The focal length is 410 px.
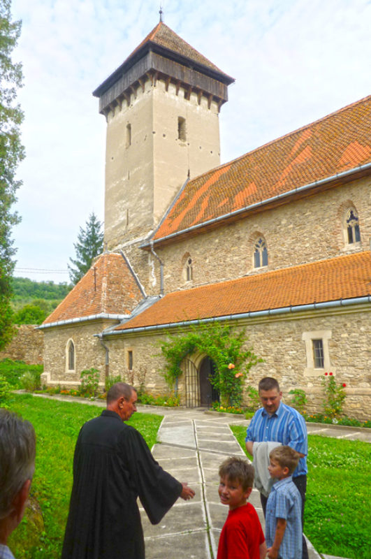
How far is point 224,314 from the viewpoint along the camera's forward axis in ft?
40.6

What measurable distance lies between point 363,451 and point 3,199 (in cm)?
1281

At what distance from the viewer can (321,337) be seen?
1039 centimetres

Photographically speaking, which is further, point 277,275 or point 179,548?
point 277,275

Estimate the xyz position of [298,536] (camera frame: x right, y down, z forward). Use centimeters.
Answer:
(76, 172, 272)

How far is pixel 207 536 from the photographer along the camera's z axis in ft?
12.5

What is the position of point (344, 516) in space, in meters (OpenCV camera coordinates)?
(1.63, 2.43, 4.17)

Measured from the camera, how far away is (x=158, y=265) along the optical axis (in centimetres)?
1906

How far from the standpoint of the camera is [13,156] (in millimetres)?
13773

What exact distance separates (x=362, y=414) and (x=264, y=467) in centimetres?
736

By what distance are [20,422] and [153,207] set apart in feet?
64.8

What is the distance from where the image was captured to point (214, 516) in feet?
14.0

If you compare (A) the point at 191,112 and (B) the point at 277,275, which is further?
(A) the point at 191,112

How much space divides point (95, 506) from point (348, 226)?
1193cm

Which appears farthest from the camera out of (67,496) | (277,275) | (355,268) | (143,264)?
(143,264)

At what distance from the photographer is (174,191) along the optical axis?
21562 mm

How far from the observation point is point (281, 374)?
11062 millimetres

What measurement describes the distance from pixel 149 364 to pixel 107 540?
12439 mm

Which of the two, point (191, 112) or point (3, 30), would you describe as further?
point (191, 112)

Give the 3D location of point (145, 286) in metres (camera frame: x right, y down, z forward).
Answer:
(-1.93, 0.36, 19.67)

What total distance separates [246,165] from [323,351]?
35.2ft

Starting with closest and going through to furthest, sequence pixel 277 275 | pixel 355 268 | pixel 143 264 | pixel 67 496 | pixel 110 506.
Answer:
pixel 110 506
pixel 67 496
pixel 355 268
pixel 277 275
pixel 143 264

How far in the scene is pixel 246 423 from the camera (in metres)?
9.86
